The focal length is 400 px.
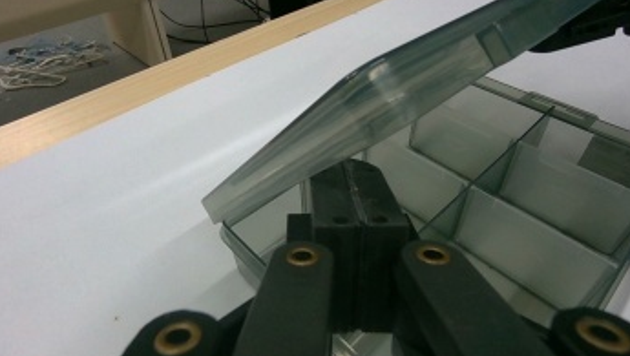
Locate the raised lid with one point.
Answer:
[399, 90]

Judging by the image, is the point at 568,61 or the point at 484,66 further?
the point at 568,61

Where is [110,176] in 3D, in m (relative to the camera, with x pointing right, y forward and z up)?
(-0.132, 0.253, 0.001)

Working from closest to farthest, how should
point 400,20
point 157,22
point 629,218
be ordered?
point 629,218 → point 400,20 → point 157,22

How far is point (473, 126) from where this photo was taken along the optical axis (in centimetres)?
22.5

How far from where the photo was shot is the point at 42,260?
0.678 feet

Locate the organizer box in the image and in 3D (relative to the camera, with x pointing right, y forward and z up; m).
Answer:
(563, 210), at (0.131, 0.210, -0.017)

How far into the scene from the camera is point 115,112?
0.348 m

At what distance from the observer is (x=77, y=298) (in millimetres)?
190

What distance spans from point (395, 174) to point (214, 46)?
0.313 m

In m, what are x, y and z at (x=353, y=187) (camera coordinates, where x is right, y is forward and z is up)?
(0.009, 0.099, -0.002)

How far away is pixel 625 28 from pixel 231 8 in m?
2.065

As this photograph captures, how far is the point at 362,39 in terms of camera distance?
0.399 m

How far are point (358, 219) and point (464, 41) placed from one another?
4.2 cm

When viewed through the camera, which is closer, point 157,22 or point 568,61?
point 568,61

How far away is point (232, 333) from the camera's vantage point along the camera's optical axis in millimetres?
63

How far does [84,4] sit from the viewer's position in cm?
136.2

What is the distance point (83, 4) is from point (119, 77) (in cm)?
39.1

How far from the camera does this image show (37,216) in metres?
0.229
